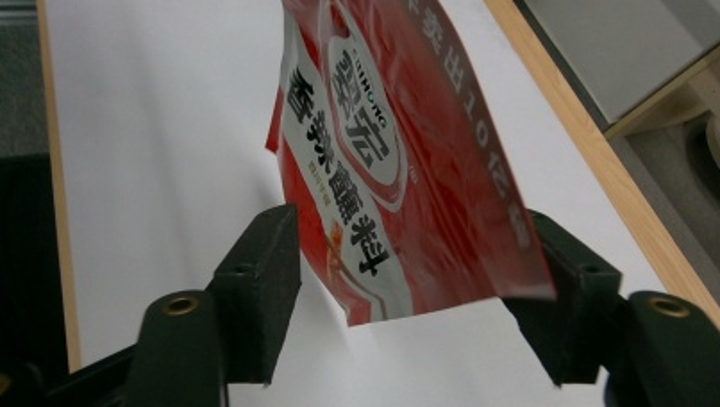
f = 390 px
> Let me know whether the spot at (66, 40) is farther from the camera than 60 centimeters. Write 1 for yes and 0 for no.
0
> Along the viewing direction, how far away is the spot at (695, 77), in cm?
In this image, the depth of the spot at (695, 77) is roughly 116.0 centimeters.
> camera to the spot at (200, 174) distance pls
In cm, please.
Measured from the camera, the spot at (200, 174) is 31.1 centimeters away.
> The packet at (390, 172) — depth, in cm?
The packet at (390, 172) lies at roughly 10.6 centimeters from the camera.
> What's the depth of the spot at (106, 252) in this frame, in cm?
In this image, the depth of the spot at (106, 252) is roughly 26.7 centimeters.
